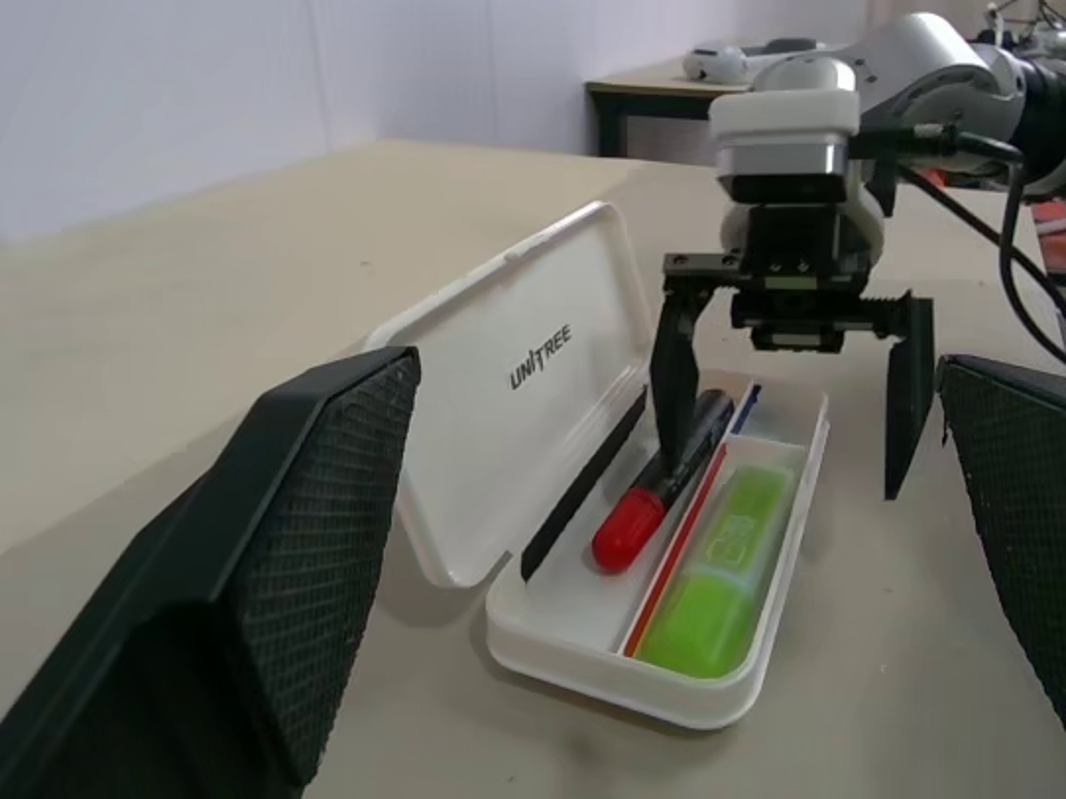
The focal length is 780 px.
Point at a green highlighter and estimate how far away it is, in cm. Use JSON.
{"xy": [699, 632], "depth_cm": 23.5}
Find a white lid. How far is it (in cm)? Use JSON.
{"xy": [533, 347], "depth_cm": 30.9}
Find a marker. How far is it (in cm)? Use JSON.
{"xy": [638, 514], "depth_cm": 28.7}
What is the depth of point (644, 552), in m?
0.287
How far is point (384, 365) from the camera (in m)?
0.093
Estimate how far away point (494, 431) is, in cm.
28.1
